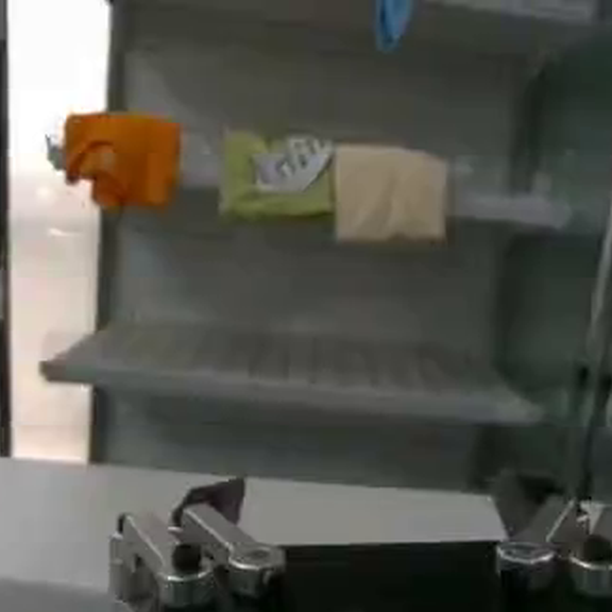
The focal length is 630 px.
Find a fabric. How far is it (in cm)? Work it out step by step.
Position in the image: (119, 146)
Edge pixels: (65, 160), (178, 160)
Apparent span = 178 - 65 = 113 px
True span: about 18.5 cm
Distance from the camera = focal length * true span / apparent span = 630 * 18.5 / 113 = 103.1 cm
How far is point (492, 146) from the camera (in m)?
1.443
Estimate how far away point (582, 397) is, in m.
1.051
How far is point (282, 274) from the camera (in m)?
1.452
